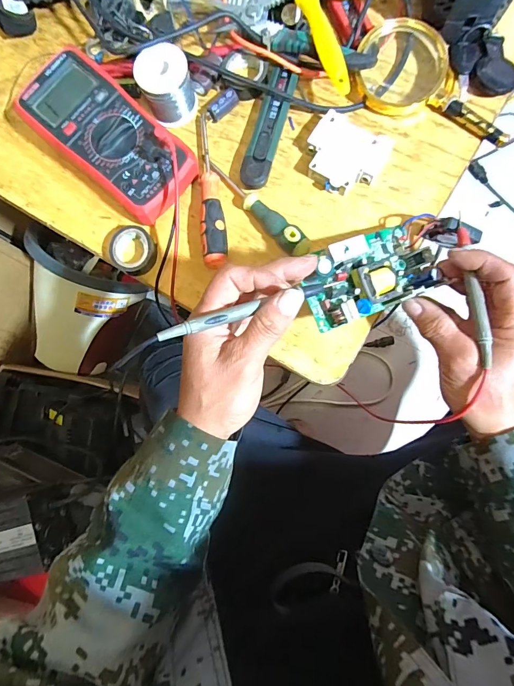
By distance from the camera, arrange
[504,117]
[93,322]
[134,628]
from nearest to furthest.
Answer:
1. [134,628]
2. [93,322]
3. [504,117]

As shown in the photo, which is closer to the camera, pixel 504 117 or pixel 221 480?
pixel 221 480

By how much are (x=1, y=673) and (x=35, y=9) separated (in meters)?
0.652

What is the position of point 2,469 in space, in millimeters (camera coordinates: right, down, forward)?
(-427, 213, 629)

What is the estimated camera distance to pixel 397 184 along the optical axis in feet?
1.294

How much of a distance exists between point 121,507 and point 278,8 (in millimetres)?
503

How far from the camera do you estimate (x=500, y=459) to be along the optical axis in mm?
305

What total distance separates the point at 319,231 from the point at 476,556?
34.1 cm

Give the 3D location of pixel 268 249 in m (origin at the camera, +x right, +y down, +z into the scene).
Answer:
(0.012, -0.096, 0.393)

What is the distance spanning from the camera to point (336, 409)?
2.940 ft

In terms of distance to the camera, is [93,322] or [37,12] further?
[93,322]

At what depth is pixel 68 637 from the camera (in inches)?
9.89

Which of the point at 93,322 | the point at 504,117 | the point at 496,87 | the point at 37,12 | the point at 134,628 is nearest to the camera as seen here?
the point at 134,628

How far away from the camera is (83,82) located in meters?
0.377

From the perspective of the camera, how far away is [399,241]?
36.8 centimetres

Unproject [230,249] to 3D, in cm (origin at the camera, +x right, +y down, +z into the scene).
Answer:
(-2.8, -9.6, 39.2)

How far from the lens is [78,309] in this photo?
0.711 meters

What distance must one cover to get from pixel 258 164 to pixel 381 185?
0.421 feet

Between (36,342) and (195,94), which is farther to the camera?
(36,342)

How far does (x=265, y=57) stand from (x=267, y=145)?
9.3 cm

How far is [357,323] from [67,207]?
0.335 m

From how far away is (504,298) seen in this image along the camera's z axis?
305 mm

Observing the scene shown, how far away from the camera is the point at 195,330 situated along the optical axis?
0.267 m
